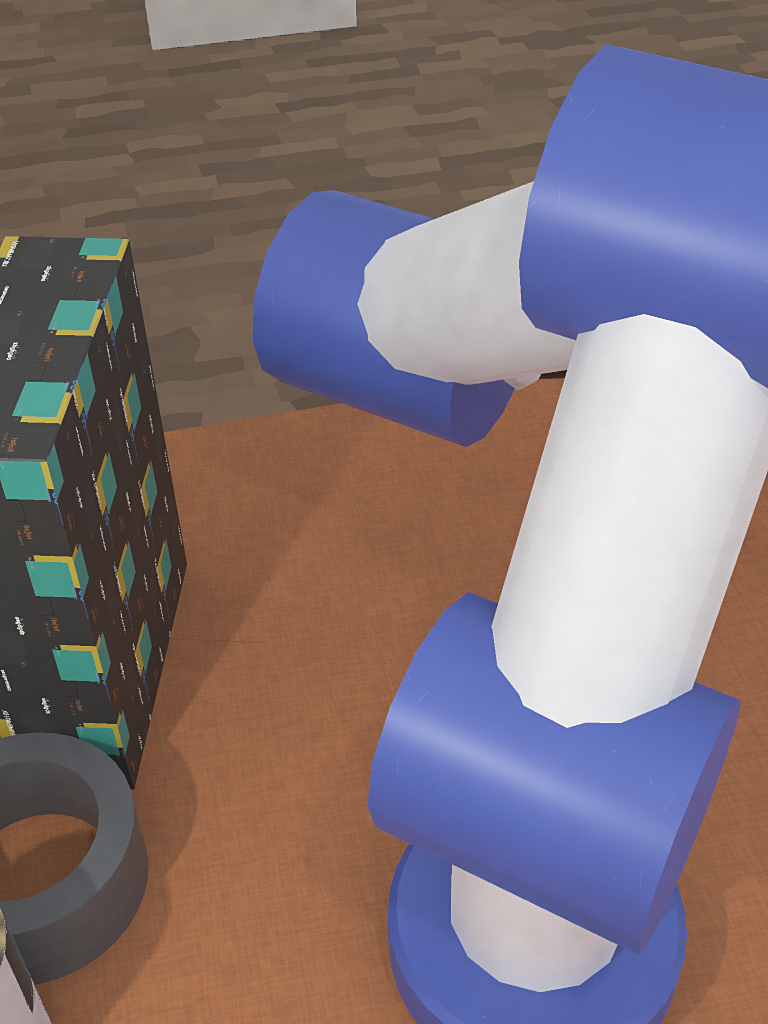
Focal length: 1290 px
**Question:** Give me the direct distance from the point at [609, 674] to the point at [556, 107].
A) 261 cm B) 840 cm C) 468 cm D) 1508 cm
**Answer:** A

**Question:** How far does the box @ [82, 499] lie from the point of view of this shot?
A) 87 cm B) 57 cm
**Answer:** B

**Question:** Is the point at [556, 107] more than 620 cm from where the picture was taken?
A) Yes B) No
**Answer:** B

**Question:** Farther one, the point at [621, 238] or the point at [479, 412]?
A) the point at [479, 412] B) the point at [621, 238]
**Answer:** A

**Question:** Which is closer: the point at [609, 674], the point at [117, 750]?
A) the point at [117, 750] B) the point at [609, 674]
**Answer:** B

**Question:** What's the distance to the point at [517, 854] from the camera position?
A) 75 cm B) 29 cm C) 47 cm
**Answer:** C

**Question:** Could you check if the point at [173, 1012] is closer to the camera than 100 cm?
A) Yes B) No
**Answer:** A

